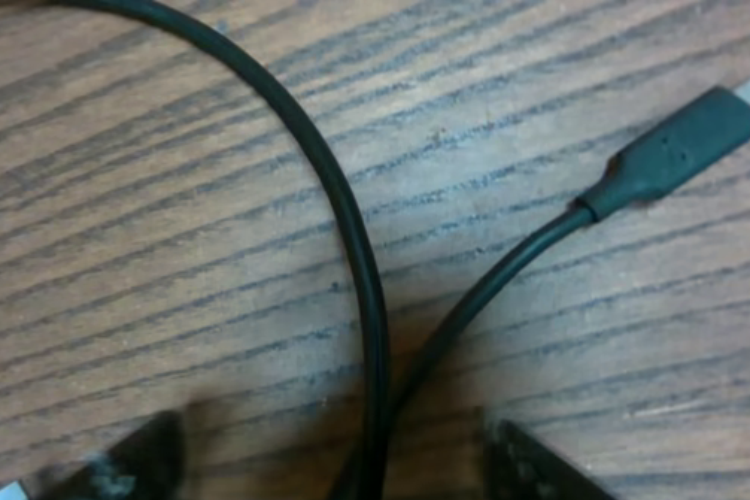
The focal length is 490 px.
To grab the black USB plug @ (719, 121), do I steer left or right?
right

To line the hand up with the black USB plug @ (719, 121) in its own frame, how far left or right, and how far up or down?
right by 0.074 meters, then up by 0.057 meters

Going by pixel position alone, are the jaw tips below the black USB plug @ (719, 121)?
yes

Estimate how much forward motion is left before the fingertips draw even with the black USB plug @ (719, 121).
0.026 meters

